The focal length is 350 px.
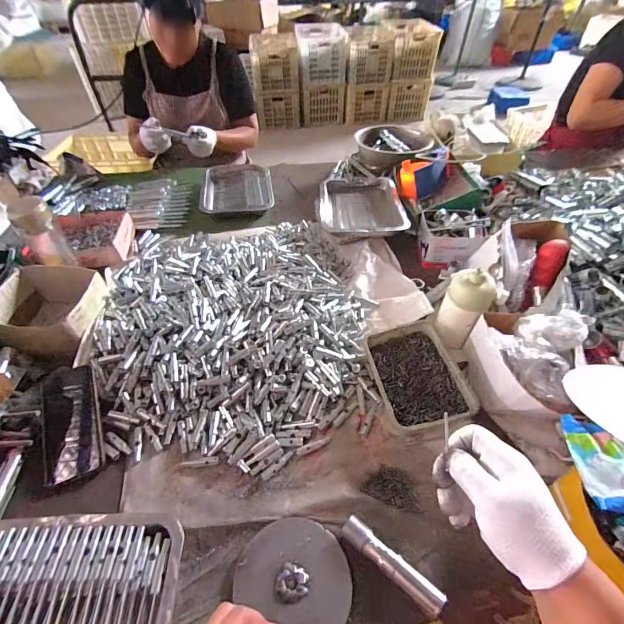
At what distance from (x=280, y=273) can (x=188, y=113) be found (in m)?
0.865

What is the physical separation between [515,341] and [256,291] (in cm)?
42.7

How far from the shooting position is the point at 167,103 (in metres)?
1.179

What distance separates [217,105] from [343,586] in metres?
1.364

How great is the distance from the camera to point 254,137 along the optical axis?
1273mm

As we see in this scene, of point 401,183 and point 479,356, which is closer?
point 479,356

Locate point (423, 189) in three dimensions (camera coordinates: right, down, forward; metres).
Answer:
(0.274, -0.301, 0.857)

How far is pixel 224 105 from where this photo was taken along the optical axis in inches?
49.07

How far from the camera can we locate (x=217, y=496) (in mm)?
452

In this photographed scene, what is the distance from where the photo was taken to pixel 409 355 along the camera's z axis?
573mm

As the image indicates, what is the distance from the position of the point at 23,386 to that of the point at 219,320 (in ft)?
1.007

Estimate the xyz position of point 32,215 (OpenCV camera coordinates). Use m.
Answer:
(-0.505, -0.175, 0.630)

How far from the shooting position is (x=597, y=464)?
1.160 ft

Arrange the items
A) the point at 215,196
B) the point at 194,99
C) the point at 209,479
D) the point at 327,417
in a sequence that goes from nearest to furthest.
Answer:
the point at 209,479 → the point at 327,417 → the point at 215,196 → the point at 194,99

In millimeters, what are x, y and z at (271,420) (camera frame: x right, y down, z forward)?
(-60, 159, 511)

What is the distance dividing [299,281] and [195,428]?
0.314 metres

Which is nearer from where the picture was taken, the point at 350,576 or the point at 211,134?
the point at 350,576

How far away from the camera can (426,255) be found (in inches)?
29.63

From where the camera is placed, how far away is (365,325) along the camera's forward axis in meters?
0.640

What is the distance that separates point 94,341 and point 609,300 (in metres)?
0.876

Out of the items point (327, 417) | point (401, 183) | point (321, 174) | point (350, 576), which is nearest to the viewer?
point (350, 576)

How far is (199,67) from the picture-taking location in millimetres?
1187

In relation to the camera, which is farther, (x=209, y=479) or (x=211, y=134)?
(x=211, y=134)
